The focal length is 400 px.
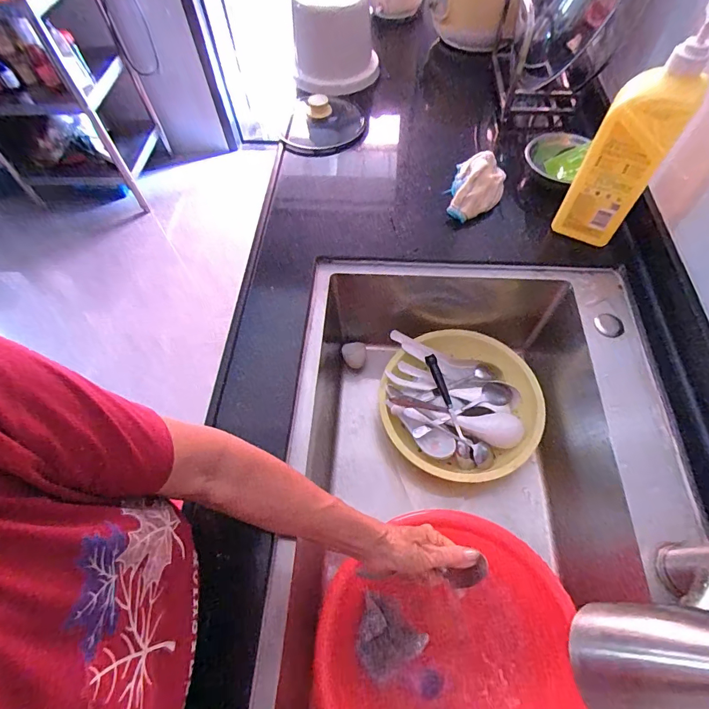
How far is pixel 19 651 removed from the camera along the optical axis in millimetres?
191

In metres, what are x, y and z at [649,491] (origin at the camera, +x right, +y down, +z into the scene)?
(0.325, 0.151, 0.446)

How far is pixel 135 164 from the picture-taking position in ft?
6.517

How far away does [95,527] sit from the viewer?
24.9cm

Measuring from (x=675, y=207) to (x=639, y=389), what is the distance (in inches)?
10.30

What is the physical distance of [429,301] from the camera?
30.14 inches

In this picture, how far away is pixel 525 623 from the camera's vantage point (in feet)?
1.620

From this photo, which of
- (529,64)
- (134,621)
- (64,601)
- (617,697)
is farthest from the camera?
(529,64)

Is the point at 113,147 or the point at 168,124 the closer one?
the point at 113,147

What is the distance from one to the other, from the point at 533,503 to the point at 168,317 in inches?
55.34

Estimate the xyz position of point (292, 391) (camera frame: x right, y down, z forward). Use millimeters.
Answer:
(-80, 48, 518)

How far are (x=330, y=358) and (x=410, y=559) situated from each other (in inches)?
16.27

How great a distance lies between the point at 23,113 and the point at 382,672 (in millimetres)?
2155

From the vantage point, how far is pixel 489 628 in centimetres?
50.8

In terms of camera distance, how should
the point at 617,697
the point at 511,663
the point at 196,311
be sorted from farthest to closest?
the point at 196,311 → the point at 511,663 → the point at 617,697

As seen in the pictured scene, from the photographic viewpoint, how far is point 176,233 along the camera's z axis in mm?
1809

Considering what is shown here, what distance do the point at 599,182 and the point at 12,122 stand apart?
210.3cm

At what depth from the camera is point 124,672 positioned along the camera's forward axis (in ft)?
0.830

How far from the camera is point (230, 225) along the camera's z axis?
5.927ft

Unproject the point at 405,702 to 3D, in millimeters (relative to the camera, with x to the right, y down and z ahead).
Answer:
(62, 418, 485)

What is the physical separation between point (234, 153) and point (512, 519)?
2128mm

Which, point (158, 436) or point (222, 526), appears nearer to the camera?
point (158, 436)

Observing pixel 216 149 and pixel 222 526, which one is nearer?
pixel 222 526
